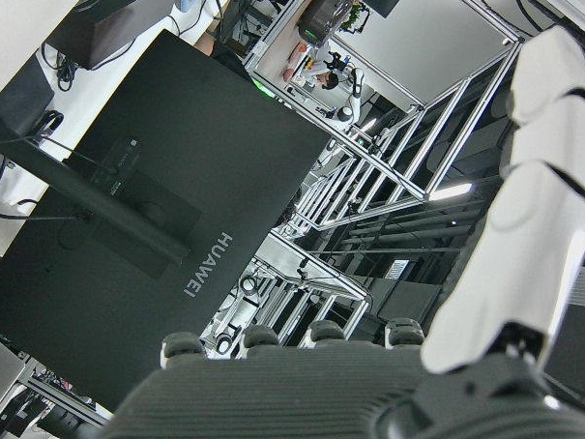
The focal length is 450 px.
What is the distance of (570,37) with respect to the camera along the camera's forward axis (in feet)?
0.347

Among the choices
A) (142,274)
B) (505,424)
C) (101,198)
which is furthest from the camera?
(142,274)

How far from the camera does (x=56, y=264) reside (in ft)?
2.190

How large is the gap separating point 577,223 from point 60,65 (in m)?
0.755

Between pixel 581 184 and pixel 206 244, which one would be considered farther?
pixel 206 244

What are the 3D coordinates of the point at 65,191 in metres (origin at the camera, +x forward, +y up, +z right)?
(0.573, 0.035, -0.292)

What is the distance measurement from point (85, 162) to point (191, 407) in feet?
2.173

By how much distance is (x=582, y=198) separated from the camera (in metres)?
0.082

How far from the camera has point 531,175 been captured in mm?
85

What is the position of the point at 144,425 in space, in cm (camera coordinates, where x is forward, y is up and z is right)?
(8.0, -3.7, -2.7)

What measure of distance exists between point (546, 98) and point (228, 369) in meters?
0.088

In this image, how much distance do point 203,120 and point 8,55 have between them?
278 millimetres

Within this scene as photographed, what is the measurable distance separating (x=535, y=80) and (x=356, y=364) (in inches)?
2.91

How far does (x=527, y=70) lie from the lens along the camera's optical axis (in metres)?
0.102

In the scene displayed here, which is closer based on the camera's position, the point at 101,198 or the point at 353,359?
the point at 353,359

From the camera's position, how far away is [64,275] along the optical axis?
667 millimetres

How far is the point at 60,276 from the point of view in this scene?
0.667m

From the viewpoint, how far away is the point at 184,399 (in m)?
0.087

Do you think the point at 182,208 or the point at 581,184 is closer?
the point at 581,184

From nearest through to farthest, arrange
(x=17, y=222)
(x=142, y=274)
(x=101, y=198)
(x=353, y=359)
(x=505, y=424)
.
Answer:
(x=505, y=424) → (x=353, y=359) → (x=101, y=198) → (x=142, y=274) → (x=17, y=222)

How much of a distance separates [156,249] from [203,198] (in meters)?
0.110

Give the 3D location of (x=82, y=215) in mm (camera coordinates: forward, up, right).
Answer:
(662, 6, -311)

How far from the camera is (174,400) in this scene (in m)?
0.087
